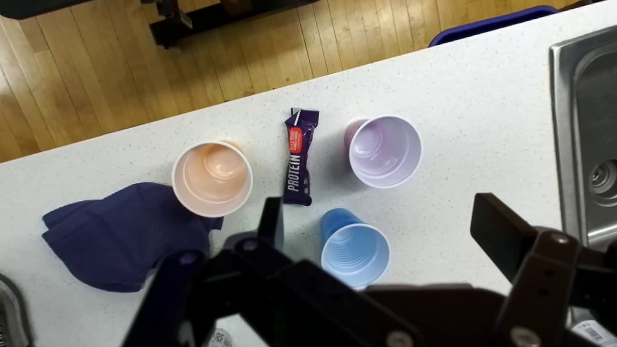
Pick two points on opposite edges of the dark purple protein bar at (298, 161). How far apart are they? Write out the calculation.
Real size ~ 13.9 cm
Edges: (295, 203), (302, 109)
Size in the image = sqrt((302 - 295)**2 + (203 - 109)**2) = 94 px
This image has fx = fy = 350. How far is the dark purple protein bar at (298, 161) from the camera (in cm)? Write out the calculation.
Distance = focal length * real size / size in the image = 350 * 13.9 / 94 = 51.8 cm
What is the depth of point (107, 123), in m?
1.336
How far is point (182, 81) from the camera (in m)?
1.331
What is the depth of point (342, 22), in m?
1.355
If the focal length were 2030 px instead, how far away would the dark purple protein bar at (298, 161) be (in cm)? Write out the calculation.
Distance = focal length * real size / size in the image = 2030 * 13.9 / 94 = 300.2 cm
